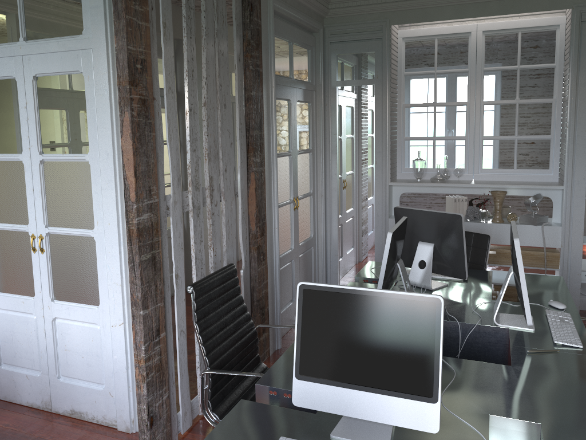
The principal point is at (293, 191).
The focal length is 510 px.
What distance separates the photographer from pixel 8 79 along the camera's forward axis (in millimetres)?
2984

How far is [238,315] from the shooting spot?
2666 mm

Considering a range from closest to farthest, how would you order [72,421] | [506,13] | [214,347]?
1. [214,347]
2. [72,421]
3. [506,13]

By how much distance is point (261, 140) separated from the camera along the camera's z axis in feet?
12.0

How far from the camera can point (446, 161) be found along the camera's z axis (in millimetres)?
4830

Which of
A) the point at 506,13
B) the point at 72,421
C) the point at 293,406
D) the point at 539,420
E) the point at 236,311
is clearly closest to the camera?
the point at 539,420

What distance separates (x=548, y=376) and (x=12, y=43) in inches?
127

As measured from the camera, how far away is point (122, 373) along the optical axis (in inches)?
114

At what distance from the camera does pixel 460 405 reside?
183cm

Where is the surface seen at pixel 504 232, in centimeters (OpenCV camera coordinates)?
(189, 37, 452)

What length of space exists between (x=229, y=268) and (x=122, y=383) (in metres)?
0.98

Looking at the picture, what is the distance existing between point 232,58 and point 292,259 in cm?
313

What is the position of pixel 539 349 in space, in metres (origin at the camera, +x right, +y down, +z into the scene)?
(1.10, 0.71, 2.27)

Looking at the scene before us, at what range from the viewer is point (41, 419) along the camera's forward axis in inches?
122

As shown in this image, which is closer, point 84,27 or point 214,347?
point 214,347

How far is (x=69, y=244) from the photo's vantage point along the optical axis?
2.97 metres

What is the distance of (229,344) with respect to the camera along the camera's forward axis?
2513mm

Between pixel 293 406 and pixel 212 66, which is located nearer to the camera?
pixel 293 406

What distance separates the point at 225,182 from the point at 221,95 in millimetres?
554

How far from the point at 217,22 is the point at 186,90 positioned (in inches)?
22.2

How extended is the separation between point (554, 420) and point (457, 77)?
3.70 m

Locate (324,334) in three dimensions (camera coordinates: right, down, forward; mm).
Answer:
(106, 475, 1689)

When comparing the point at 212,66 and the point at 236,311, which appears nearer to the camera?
the point at 236,311
